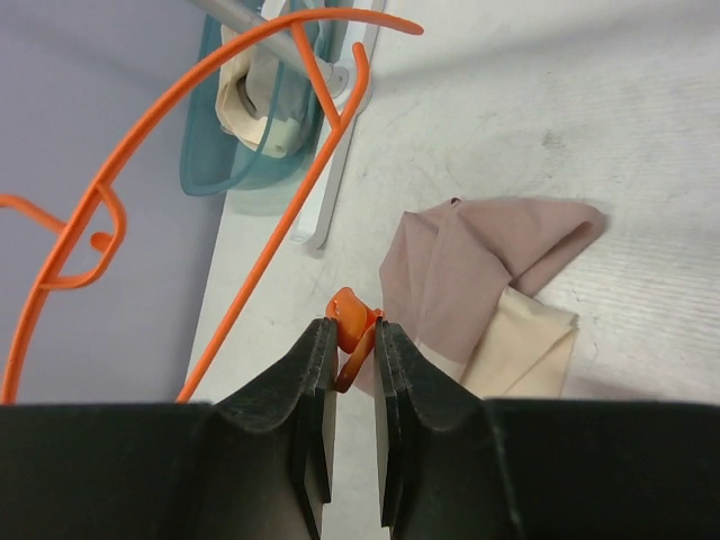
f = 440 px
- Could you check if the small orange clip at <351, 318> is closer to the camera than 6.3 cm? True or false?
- False.
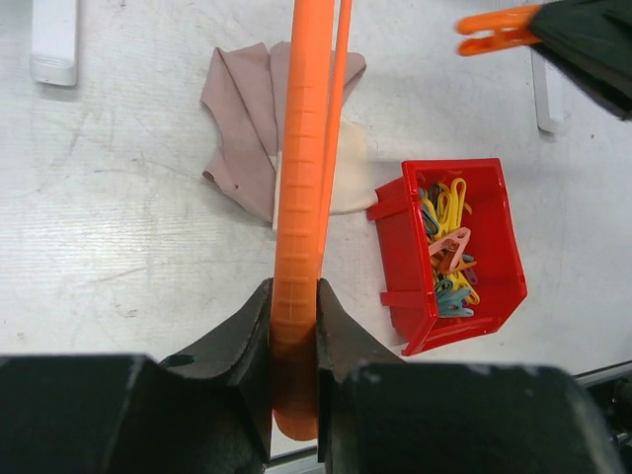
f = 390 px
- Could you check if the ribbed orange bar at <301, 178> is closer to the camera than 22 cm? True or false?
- True.
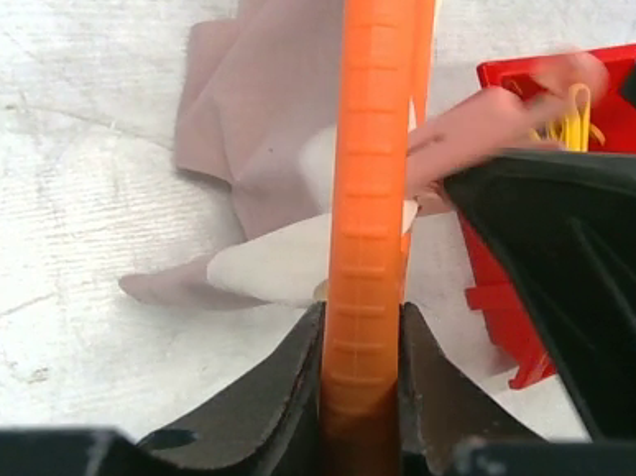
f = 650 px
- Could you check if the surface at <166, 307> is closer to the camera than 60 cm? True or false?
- True.
